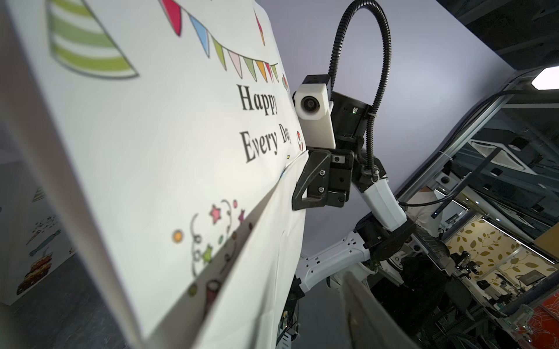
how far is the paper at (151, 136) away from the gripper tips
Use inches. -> 3in
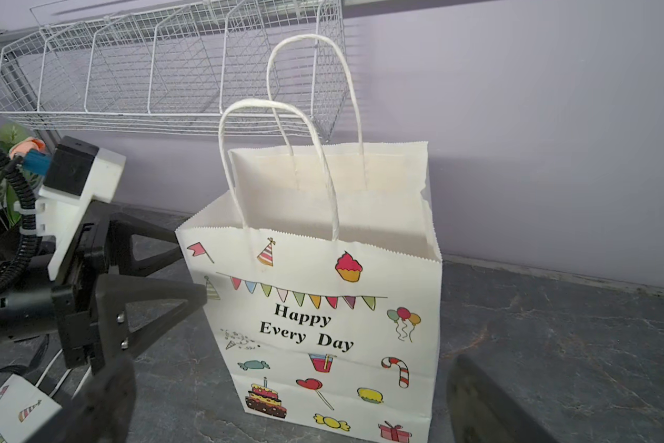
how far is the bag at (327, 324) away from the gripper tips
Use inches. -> 8in
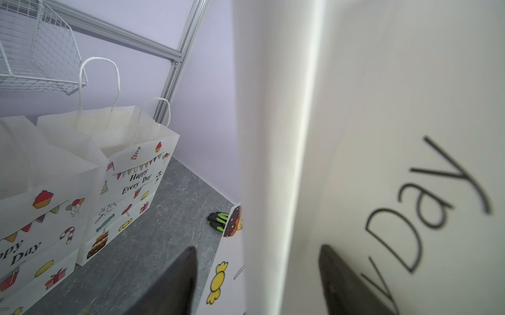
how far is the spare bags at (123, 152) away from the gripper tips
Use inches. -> 14in
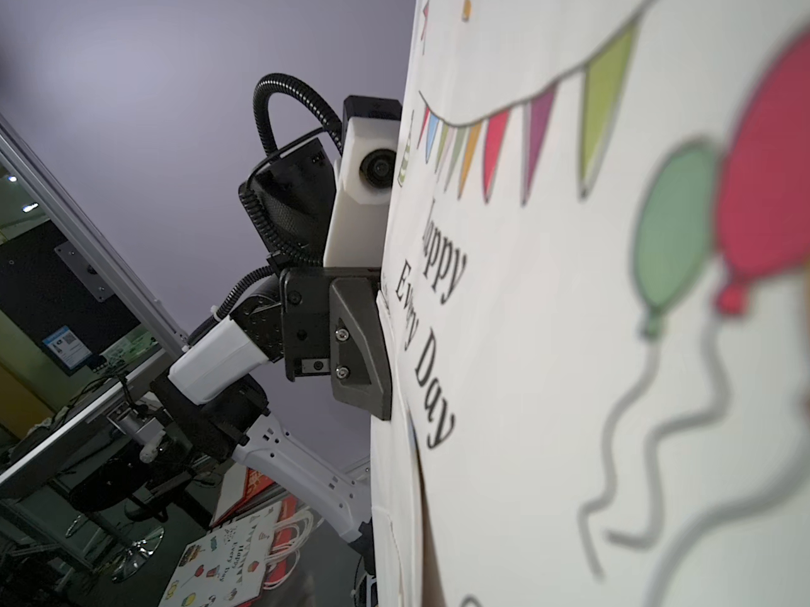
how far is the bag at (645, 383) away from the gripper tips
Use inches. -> 3in
